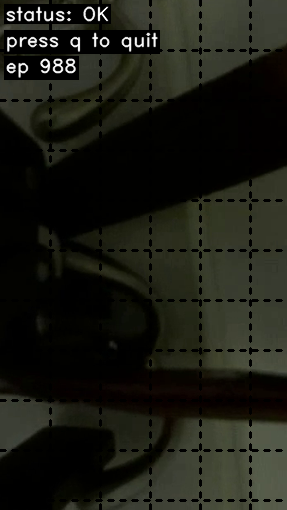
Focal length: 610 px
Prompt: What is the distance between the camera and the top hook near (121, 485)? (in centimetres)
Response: ~15.3 cm

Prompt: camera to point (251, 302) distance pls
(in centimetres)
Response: ~17.8 cm

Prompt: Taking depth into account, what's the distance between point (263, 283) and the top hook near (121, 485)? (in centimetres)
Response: ~6.9 cm

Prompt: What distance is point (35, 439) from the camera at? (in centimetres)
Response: ~15.6 cm

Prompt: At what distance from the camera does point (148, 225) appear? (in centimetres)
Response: ~16.6 cm

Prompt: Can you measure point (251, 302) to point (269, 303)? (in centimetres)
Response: ~0.5 cm

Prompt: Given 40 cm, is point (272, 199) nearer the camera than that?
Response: Yes

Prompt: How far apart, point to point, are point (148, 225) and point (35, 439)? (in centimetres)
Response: ~6.3 cm

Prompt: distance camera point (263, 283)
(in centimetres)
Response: ~17.7 cm

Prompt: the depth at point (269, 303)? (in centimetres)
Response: ~17.7 cm

